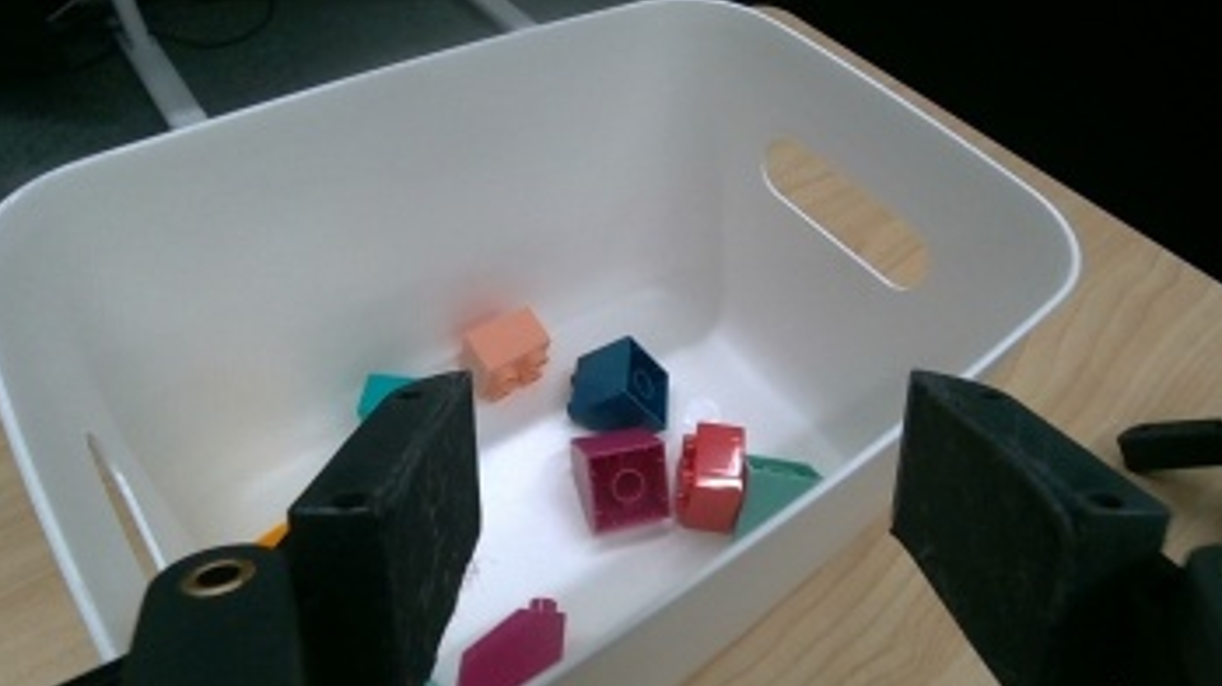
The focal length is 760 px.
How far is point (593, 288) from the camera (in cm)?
36.3
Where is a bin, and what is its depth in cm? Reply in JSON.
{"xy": [996, 211], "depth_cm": 23.6}
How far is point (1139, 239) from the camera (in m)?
0.461
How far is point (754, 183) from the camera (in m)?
0.317
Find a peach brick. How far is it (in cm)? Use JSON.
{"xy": [505, 344], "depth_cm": 31.8}
